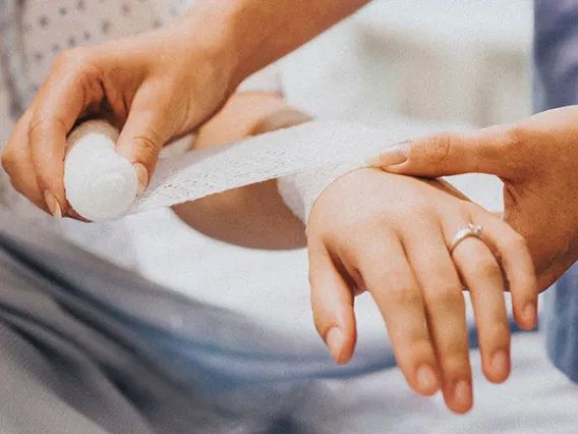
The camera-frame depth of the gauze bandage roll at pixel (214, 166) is 46.3 cm.
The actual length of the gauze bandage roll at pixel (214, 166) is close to 16.5 cm.
